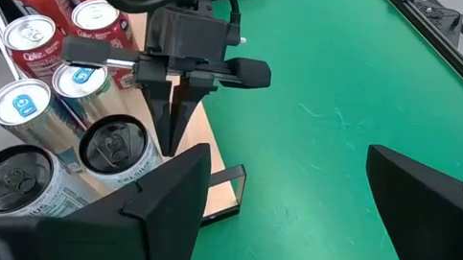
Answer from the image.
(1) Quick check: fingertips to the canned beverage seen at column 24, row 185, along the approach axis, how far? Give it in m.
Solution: The canned beverage seen at column 24, row 185 is 0.101 metres ahead.
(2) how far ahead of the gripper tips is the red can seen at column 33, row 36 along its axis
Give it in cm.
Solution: Estimated 25.7 centimetres.
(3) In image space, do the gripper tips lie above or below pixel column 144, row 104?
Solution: In the photo, the gripper tips are below pixel column 144, row 104.
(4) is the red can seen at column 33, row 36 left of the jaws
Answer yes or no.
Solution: Yes.
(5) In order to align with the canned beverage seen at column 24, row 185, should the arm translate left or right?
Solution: Going by the photo, left.
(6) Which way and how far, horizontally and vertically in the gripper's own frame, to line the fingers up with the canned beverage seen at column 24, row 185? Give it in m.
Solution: It's 0.191 metres to the left and 0.084 metres down in the gripper's frame.
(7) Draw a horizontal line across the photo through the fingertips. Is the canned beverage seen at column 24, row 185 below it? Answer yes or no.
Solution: Yes.
